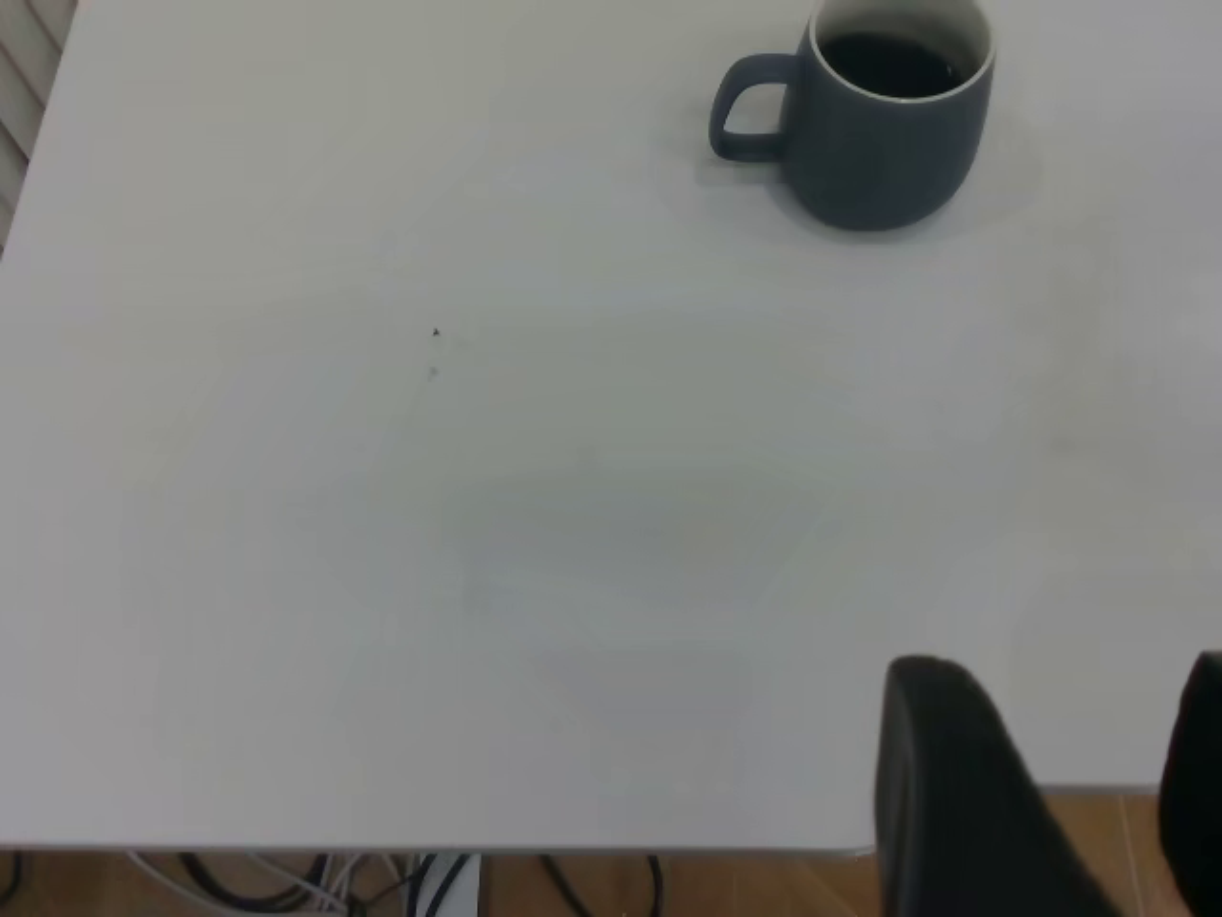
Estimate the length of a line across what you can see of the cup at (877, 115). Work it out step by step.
True size ≈ 12.8 cm
Edges: (711, 115), (984, 115)
Apparent size = 984 - 711 = 273 px
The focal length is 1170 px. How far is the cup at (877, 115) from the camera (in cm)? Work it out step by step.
Depth = focal length × true size / apparent size = 1170 × 12.8 / 273 = 54.9 cm
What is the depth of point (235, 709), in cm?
47.4
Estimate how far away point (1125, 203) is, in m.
0.571
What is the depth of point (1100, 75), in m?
0.607
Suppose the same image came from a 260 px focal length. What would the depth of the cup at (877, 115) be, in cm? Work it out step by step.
Depth = focal length × true size / apparent size = 260 × 12.8 / 273 = 12.2 cm
